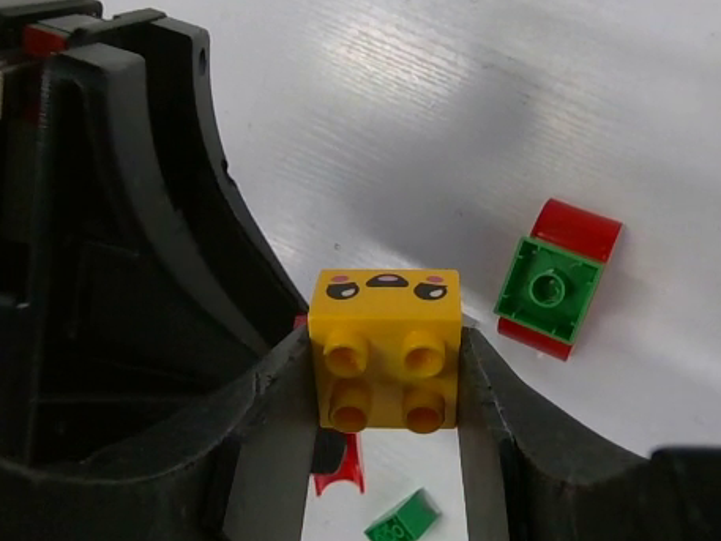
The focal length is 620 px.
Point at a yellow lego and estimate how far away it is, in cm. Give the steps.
Location: (385, 327)
Edges: (384, 272), (384, 426)
Apparent span = 426 - 272 = 154 px
Physical span ≈ 3.4 cm
Depth = focal length * physical span / apparent span = 620 * 3.4 / 154 = 13.7 cm
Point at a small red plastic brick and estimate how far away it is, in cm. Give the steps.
Location: (567, 227)
Edges: (538, 216), (614, 243)
Apparent span = sqrt((614 - 538)^2 + (243 - 216)^2) = 81 px
Physical span ≈ 3.1 cm
Depth = focal length * physical span / apparent span = 620 * 3.1 / 81 = 23.7 cm
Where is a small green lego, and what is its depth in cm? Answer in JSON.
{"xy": [403, 527], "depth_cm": 28.7}
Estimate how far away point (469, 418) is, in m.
0.109
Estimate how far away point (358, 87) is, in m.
0.294
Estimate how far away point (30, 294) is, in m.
0.125
